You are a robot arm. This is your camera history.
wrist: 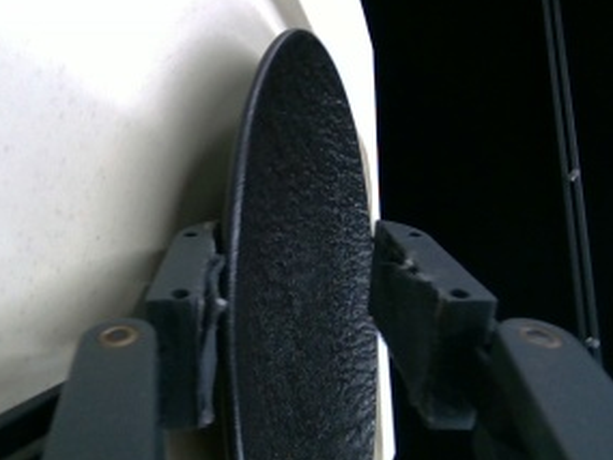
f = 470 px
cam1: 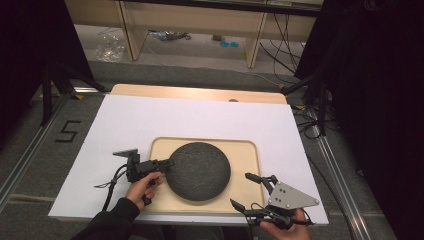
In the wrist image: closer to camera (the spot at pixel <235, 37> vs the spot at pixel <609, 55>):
The spot at pixel <235, 37>.
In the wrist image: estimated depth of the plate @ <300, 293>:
175 millimetres.
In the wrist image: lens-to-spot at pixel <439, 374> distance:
75 millimetres.
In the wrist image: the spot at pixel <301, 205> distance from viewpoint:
177 millimetres.
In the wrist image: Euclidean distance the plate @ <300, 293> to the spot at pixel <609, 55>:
1353 millimetres.
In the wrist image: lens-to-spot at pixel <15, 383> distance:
67 millimetres.
